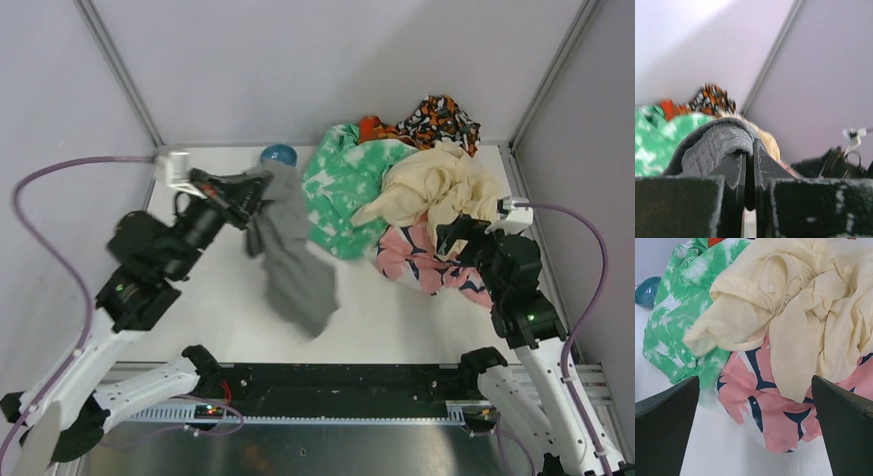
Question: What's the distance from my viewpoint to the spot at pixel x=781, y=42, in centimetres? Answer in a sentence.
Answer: In camera coordinates, the spot at pixel x=781, y=42 has a depth of 93.0 centimeters.

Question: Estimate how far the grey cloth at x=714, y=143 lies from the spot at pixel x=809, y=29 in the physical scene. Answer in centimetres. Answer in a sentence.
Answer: The spot at pixel x=809, y=29 and the grey cloth at x=714, y=143 are 85.7 centimeters apart.

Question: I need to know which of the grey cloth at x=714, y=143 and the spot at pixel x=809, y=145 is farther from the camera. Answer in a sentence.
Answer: When the grey cloth at x=714, y=143 and the spot at pixel x=809, y=145 are compared by camera distance, the farther is the spot at pixel x=809, y=145.

